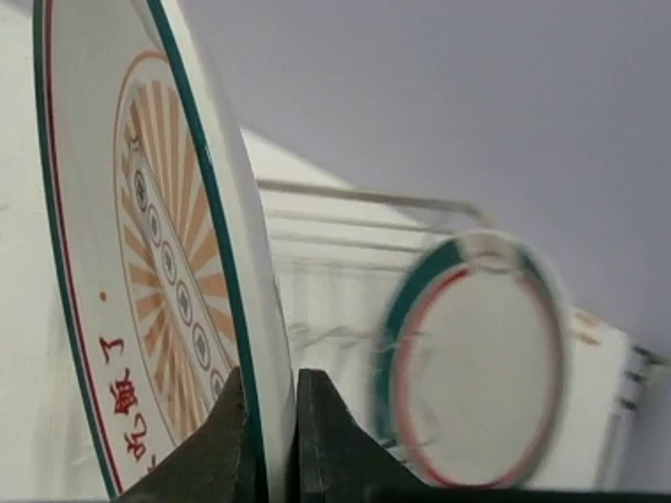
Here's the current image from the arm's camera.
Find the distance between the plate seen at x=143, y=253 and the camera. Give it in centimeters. 23.4 centimeters
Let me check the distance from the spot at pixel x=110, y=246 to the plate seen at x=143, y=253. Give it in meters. 0.031 meters
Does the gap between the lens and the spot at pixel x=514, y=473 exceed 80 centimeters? no
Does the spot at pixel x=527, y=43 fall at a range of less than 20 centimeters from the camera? no
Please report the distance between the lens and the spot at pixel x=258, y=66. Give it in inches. 22.8 inches
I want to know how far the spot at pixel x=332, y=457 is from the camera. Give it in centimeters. 9.2 centimeters
